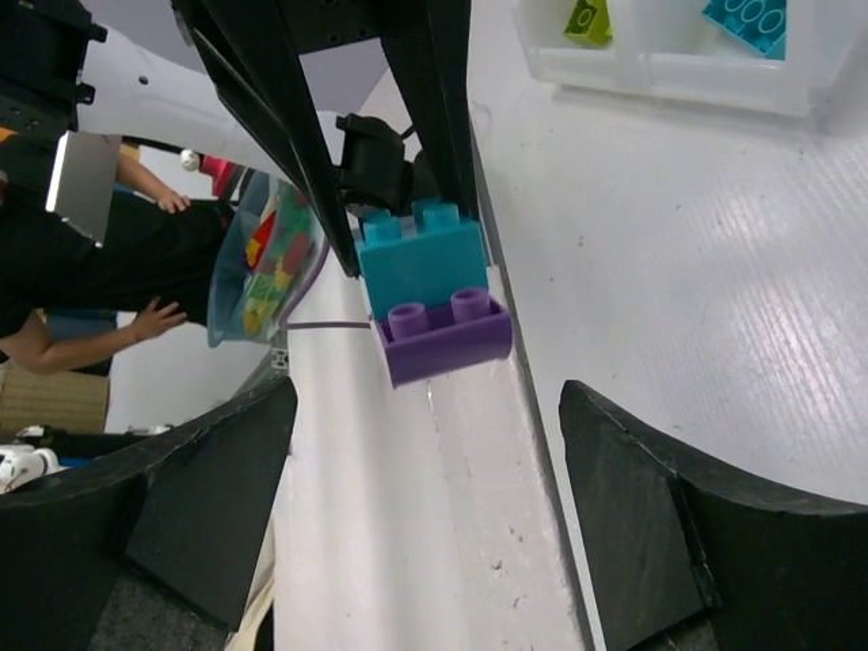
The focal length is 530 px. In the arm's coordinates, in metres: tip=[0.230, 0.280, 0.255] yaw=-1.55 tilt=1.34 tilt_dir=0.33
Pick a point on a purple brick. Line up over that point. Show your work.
Purple brick: pixel (446, 341)
Spot straight below the gripper: (783, 440)
Offset right in the image ≈ 0.026 m (measured in the arm's xy plane; from this camera angle, the point appears left of the landing spot)
Offset up in the image ≈ 0.005 m
Image right, in the arm's axes = (cos(yaw), sin(yaw)) = (cos(-1.55), sin(-1.55)) = (0.021, -1.000)
Image up, in the arm's axes = (-sin(yaw), cos(yaw)) = (1.000, 0.021)
Move = offset right * image right + offset up * image up = 0.026 * (0.021, -1.000) + 0.005 * (1.000, 0.021) = (0.006, -0.026) m
Goal = tip + move = (0.230, 0.280) + (0.006, -0.026) = (0.236, 0.254) m
Length of the move = sqrt(0.006^2 + (-0.026)^2) = 0.027 m
Lined up to begin with (within 0.02 m)? 0.027 >= 0.02, so no
